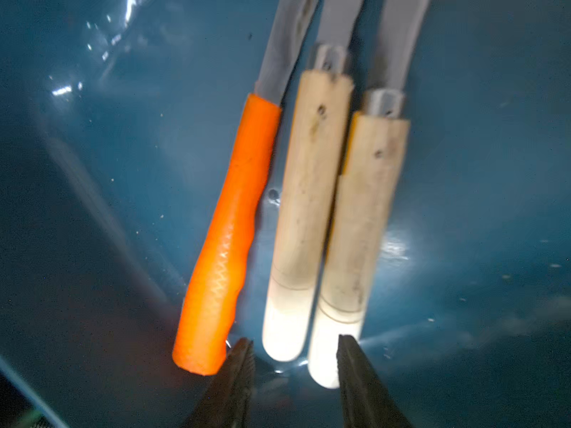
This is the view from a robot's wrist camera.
Report fingertip-to-orange-handled sickle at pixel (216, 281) range. A rough figure will do. Tell me briefly.
Answer: 2 inches, roughly.
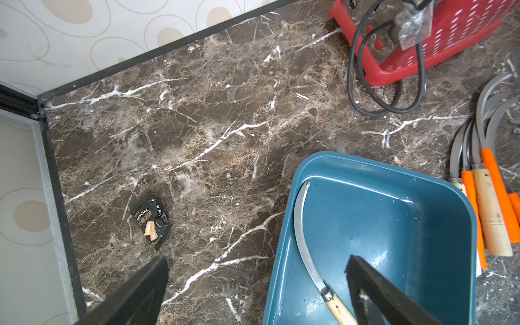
Report fingertip-to-small black snack packet range. A rough figure will do. Tell me briefly.
Answer: 11 inches, roughly.
